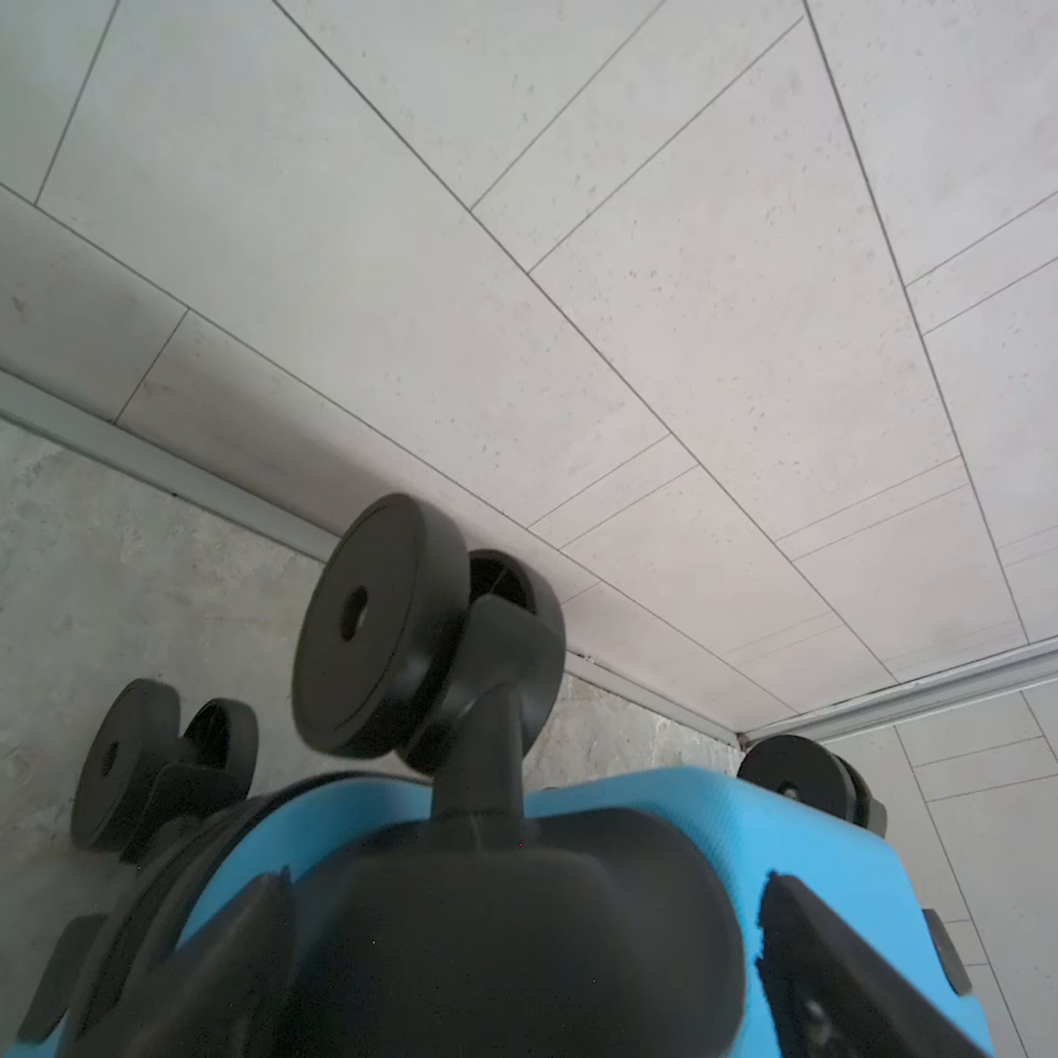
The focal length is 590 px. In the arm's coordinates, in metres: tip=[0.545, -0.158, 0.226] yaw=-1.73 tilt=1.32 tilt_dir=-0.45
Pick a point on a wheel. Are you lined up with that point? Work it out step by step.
Wheel: at (134, 747)
Spot straight below the gripper: (52, 1026)
Offset right in the picture ~ -0.026 m, after correcting for the viewing angle (in raw pixels, the point is right of the landing spot)
Offset up in the picture ~ 0.063 m
Picture right, in the arm's axes = (cos(yaw), sin(yaw)) = (cos(-1.73), sin(-1.73)) = (-0.159, -0.987)
Picture up, in the arm's axes = (-sin(yaw), cos(yaw)) = (0.987, -0.159)
Move = offset right * picture right + offset up * picture up = -0.026 * (-0.159, -0.987) + 0.063 * (0.987, -0.159) = (0.066, 0.016) m
Target = tip + move = (0.545, -0.158) + (0.066, 0.016) = (0.611, -0.142) m
Distance to move = sqrt(0.066**2 + 0.016**2) = 0.068 m
Lined up (within 0.02 m)? 0.068 >= 0.02, so no
